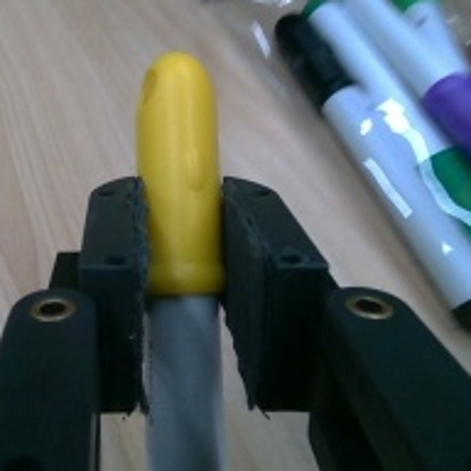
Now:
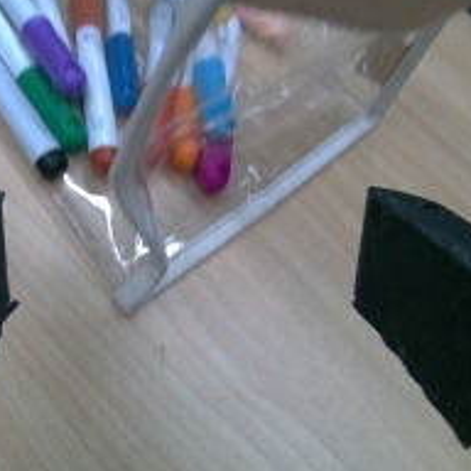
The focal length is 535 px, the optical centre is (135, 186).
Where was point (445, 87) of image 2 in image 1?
out of view
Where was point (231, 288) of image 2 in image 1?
out of view
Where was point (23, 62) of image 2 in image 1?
[430, 140]
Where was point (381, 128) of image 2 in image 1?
out of view
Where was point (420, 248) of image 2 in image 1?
on the gripper
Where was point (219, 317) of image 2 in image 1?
out of view
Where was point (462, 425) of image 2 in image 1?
on the gripper
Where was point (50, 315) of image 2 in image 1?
out of view
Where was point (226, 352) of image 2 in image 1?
out of view
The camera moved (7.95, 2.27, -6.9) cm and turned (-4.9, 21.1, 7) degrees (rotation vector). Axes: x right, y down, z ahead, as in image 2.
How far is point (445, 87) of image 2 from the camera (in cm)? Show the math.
Same point in image 1: out of view, so can't triangulate
Depth ≈ 36.1 cm
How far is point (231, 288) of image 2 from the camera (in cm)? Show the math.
Same point in image 1: out of view, so can't triangulate
Depth ≈ 24.4 cm
